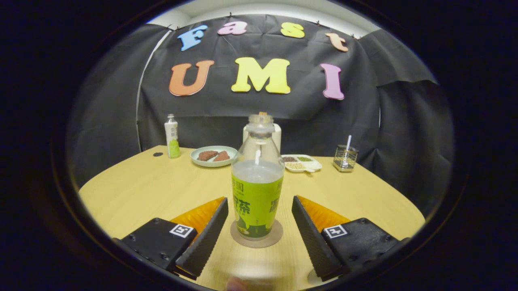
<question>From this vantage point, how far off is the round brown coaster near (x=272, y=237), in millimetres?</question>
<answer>Roughly 164 mm from the viewpoint.</answer>
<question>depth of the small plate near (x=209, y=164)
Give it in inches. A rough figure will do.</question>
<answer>It's 16 in away.</answer>
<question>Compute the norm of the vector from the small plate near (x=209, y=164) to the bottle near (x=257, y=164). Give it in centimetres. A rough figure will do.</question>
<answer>Estimated: 34 cm.</answer>
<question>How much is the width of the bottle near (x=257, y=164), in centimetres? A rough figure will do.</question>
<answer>It's about 5 cm across.</answer>
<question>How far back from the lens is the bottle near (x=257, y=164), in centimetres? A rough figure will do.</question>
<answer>About 13 cm from the camera.</answer>
